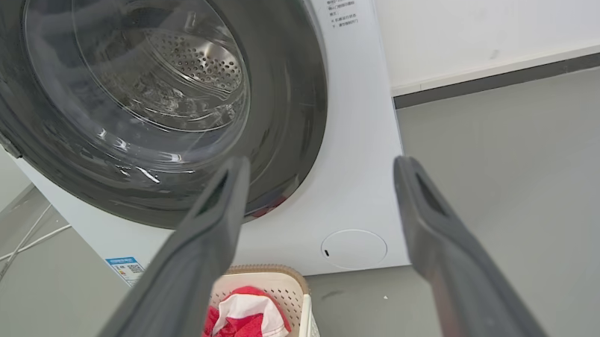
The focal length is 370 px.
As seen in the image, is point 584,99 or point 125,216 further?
point 584,99

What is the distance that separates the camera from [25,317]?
3.031 feet

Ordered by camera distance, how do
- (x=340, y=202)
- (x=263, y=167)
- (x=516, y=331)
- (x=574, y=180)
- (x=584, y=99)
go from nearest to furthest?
1. (x=516, y=331)
2. (x=263, y=167)
3. (x=340, y=202)
4. (x=574, y=180)
5. (x=584, y=99)

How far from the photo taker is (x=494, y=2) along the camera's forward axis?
2.938ft

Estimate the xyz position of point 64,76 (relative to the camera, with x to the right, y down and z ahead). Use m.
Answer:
(-0.342, -0.134, 0.530)

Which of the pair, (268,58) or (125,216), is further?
(125,216)

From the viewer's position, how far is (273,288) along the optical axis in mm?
612

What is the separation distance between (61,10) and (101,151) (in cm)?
20.5

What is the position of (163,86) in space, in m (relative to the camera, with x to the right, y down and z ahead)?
(-0.207, -0.124, 0.552)

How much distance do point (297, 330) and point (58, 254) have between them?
84.6cm

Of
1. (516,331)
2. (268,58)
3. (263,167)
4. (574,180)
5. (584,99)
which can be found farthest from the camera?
(584,99)

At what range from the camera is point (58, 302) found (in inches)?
36.67

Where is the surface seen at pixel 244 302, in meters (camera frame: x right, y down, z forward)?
(-0.091, 0.217, 0.612)

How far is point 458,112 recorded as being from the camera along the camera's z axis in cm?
101.5

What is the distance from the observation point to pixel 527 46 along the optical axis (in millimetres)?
953

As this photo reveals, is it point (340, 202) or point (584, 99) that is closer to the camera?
point (340, 202)

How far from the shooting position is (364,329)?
2.064ft

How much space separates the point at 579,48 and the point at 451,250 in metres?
1.181

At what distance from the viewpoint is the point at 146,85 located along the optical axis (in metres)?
0.554

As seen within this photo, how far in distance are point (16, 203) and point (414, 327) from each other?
1395 millimetres

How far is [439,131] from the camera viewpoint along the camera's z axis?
97.7 cm

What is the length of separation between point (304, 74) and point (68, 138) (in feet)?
1.262

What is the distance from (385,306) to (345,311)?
7.1 centimetres
